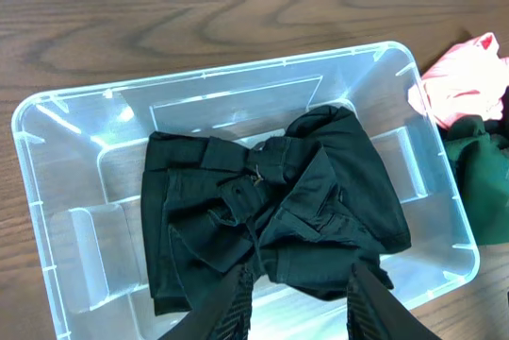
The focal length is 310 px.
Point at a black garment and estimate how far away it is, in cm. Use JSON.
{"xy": [287, 207], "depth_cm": 32.9}
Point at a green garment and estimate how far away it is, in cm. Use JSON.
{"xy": [494, 166], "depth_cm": 41.1}
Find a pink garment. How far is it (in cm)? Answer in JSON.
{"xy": [467, 80], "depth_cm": 47.6}
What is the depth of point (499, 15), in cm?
59.3
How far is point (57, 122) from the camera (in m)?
0.270
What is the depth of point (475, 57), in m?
0.495
